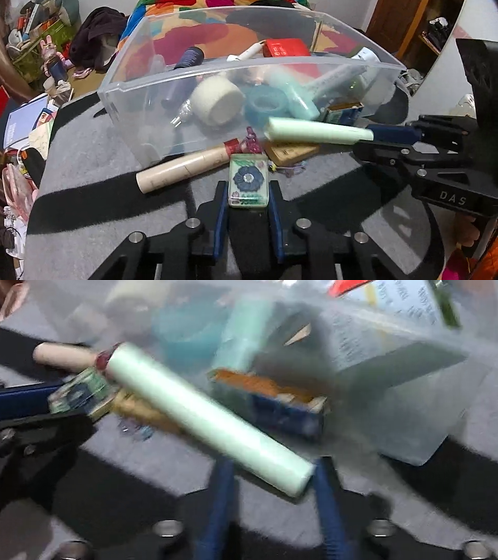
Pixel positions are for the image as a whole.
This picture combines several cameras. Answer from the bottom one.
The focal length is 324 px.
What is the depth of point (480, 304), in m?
0.10
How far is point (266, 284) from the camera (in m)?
0.09
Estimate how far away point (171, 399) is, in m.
0.13
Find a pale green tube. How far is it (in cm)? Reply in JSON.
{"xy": [214, 417], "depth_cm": 12.7}
